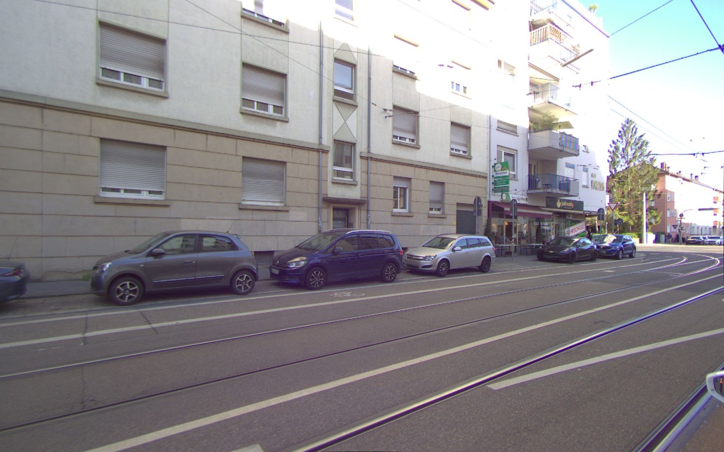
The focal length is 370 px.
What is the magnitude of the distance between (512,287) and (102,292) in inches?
375

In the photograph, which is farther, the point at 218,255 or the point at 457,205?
the point at 457,205

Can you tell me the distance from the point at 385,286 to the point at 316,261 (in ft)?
6.75

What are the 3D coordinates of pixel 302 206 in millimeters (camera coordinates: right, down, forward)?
(-2460, -820, 14595)

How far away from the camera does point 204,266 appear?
8.80 meters

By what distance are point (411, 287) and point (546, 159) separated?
2249 cm

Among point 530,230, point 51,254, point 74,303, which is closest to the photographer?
point 74,303

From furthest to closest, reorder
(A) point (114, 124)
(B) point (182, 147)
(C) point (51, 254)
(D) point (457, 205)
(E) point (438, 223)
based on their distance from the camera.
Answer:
(D) point (457, 205) → (E) point (438, 223) → (B) point (182, 147) → (A) point (114, 124) → (C) point (51, 254)

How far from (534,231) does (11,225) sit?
26.4 m

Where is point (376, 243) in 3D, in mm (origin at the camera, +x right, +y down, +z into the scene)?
(385, 474, 12008)

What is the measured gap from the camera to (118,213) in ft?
35.9

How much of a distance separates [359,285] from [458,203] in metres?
12.0

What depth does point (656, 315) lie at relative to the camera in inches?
264

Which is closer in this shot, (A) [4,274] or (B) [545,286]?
(A) [4,274]

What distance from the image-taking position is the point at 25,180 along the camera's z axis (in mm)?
9663

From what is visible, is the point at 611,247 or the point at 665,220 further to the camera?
the point at 665,220

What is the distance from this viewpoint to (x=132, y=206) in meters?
11.1

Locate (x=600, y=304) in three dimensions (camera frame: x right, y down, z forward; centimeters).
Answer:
(488, 150, 768)

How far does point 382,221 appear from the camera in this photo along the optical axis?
17.2 m

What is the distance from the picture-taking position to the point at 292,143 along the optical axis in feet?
46.8

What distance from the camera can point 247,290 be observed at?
9.68 metres

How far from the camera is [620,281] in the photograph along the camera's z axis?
1122 cm

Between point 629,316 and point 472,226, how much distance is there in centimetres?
1527
